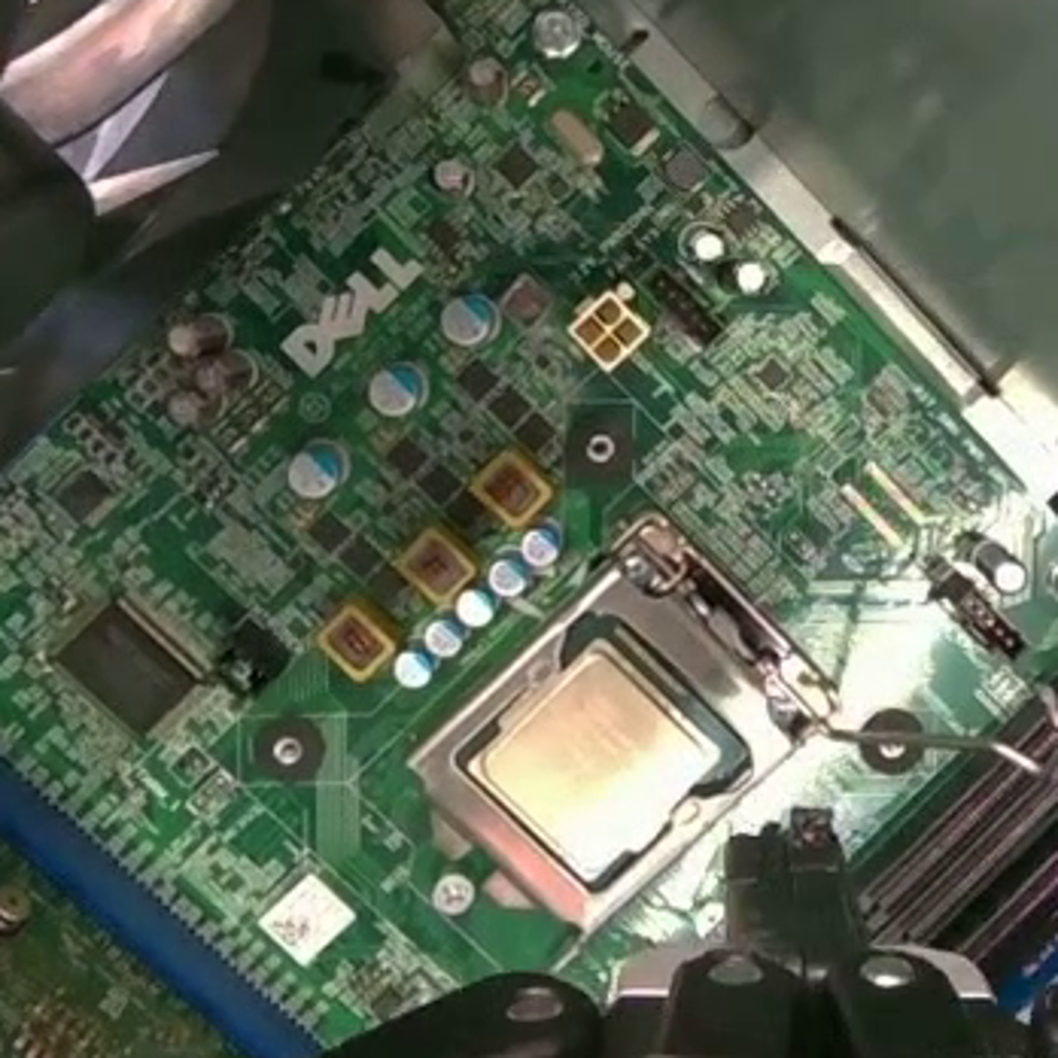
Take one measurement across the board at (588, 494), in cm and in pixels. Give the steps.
Physical size ≈ 15.9 cm
Edge pixels: (160, 898), (826, 271)
Apparent size = sqrt((826 - 160)^2 + (898 - 271)^2) = 915 px
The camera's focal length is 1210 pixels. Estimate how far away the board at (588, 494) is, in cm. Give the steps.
Depth = focal length * physical size / apparent size = 1210 * 15.9 / 915 = 21.0 cm
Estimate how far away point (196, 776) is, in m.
0.206
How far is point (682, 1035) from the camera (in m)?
0.098
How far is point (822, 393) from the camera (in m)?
0.212
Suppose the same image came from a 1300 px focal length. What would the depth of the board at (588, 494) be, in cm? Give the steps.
Depth = focal length * physical size / apparent size = 1300 * 15.9 / 915 = 22.6 cm
